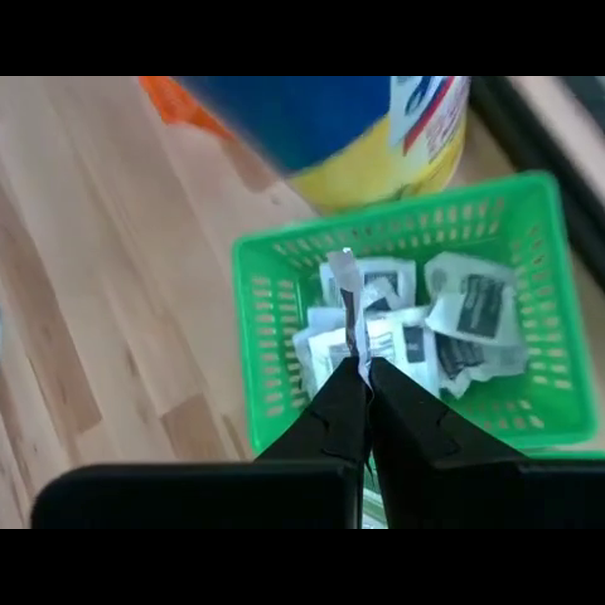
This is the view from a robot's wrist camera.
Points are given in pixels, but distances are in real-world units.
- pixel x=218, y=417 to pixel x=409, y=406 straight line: 218mm
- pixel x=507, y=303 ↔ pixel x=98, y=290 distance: 279mm
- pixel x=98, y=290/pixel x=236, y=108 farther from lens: pixel x=98, y=290
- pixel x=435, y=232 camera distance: 210mm
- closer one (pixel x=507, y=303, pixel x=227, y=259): pixel x=507, y=303
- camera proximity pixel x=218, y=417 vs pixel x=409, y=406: pixel x=409, y=406
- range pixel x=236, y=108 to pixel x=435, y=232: 128mm
